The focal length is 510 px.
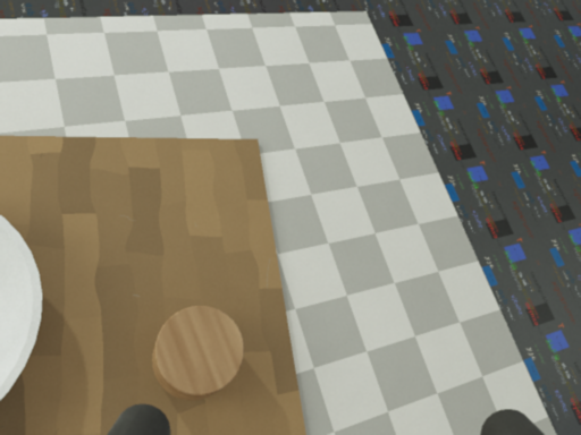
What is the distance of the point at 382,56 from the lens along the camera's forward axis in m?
0.331

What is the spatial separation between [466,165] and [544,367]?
0.468 meters

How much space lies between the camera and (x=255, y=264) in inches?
9.61

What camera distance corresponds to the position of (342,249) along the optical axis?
26.4 centimetres

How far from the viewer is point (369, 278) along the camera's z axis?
0.860 feet

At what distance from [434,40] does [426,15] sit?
0.086 metres

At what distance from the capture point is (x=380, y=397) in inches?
9.39

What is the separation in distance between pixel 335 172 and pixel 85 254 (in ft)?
0.442

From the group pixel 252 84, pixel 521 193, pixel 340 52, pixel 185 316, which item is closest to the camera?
pixel 185 316

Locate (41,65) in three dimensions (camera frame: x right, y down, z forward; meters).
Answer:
(-0.125, -0.077, 0.257)

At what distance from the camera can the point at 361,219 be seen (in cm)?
27.5

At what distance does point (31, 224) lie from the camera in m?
0.222

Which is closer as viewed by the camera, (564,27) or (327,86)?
(327,86)

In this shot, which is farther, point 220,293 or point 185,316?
point 220,293

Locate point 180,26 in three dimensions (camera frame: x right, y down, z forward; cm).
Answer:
(-6.2, -10.9, 29.3)

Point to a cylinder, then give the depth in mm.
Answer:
(198, 352), 199 mm

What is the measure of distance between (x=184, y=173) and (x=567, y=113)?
141.8 centimetres

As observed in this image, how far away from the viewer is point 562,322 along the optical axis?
1.102 m
